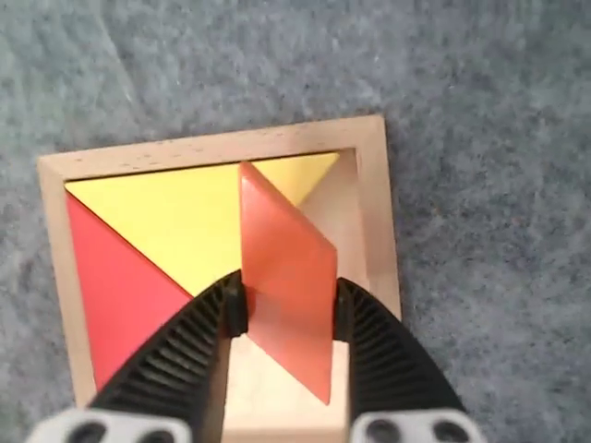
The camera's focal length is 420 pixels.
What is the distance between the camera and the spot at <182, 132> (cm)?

15.4 centimetres

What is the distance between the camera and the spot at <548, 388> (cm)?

14.4 centimetres

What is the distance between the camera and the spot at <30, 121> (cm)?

16.5 centimetres

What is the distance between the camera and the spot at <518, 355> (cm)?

14.4 centimetres

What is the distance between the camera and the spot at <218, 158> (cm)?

14.8 centimetres

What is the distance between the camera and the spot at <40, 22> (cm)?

15.7 centimetres

